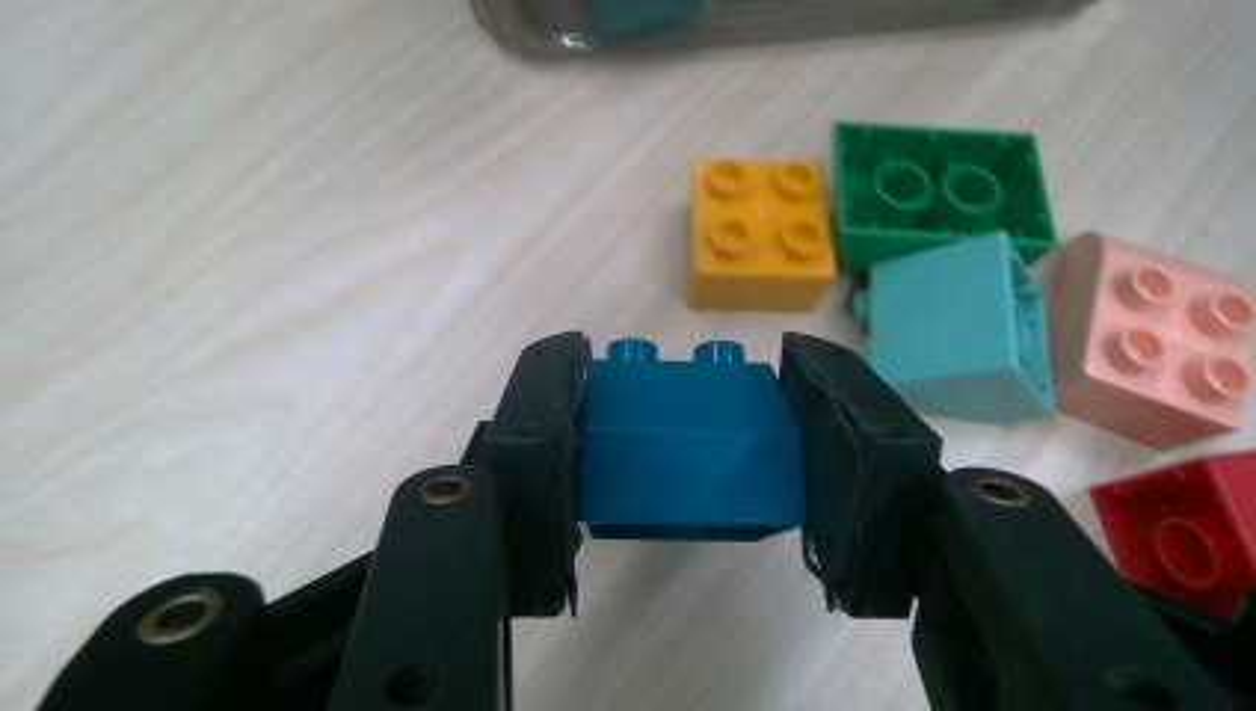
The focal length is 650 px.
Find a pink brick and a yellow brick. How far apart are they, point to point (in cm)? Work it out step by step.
Pink brick: pixel (1153, 318), depth ≈ 13.8 cm
Yellow brick: pixel (765, 259), depth ≈ 14.6 cm
Difference across the image ≈ 8.4 cm
Depth difference = 14.6 - 13.8 = 0.8 cm
Distance = √(difference across the image² + depth difference²) = √(8.4² + 0.8²) = 8.4 cm
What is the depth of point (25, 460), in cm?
15.0
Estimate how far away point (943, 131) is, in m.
0.153
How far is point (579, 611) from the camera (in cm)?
13.6
